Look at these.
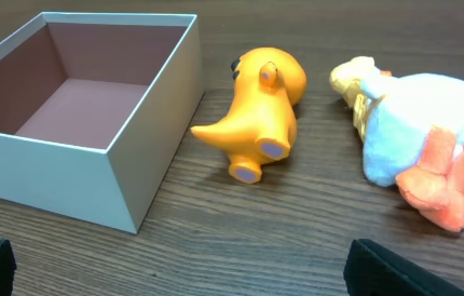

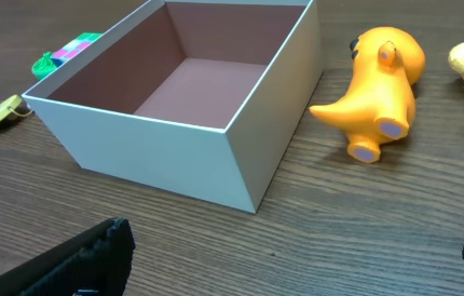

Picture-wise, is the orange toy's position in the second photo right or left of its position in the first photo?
right
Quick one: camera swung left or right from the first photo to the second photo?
left
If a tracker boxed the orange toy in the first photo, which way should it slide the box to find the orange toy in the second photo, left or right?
right
